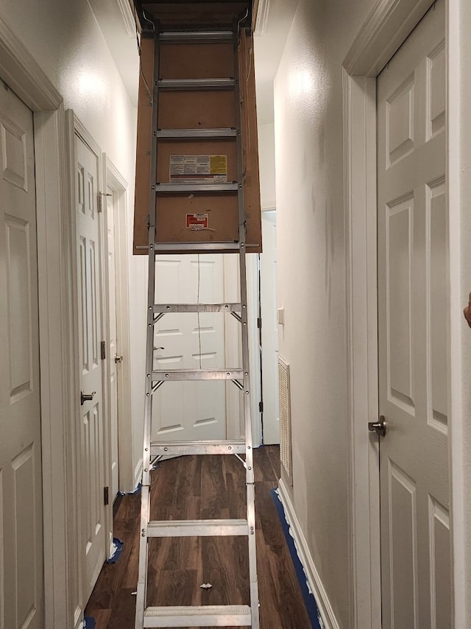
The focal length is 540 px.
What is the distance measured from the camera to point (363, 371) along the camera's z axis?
1.70 meters

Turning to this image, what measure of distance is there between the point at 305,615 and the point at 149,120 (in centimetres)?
220

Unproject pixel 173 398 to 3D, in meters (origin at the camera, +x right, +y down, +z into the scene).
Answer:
(-0.53, 0.71, 4.59)

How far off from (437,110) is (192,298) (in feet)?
11.4

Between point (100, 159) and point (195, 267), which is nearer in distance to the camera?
point (100, 159)

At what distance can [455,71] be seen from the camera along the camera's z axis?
916mm

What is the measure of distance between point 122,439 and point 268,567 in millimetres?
1410

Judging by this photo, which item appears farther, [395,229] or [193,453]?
[193,453]

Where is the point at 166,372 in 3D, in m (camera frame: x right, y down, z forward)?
(-0.26, 0.22, 2.06)

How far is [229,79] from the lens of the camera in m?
2.34

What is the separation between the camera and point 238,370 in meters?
2.08

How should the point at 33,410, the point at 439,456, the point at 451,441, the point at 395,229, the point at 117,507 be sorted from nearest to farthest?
the point at 451,441
the point at 439,456
the point at 395,229
the point at 33,410
the point at 117,507

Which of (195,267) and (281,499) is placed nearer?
(281,499)

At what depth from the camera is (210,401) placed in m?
4.79

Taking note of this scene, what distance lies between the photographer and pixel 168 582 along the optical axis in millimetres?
2537

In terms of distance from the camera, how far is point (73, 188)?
214 centimetres

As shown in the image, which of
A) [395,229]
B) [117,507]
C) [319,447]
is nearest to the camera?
[395,229]

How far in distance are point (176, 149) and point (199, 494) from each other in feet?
7.90

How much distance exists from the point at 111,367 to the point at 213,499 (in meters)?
1.13

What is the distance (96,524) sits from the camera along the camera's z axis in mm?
2645

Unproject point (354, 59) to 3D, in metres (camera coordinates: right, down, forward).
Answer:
(0.36, -0.76, 1.62)

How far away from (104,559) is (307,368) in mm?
1423

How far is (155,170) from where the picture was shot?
2266mm
